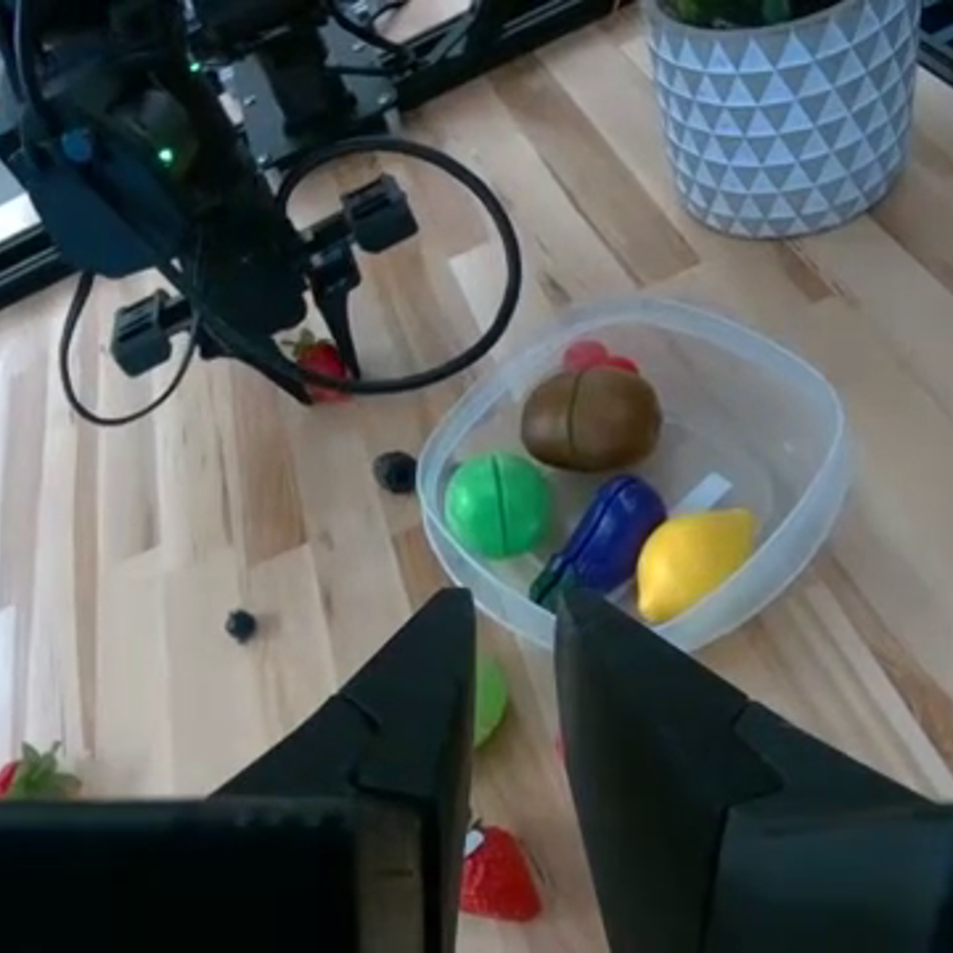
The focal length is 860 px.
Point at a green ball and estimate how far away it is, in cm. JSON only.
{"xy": [501, 491], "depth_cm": 37.6}
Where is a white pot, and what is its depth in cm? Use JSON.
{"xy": [790, 96], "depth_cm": 40.6}
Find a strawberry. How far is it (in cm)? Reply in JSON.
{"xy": [501, 890], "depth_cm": 31.4}
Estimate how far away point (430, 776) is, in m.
0.062
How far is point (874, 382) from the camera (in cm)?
40.6
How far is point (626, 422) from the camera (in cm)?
38.6
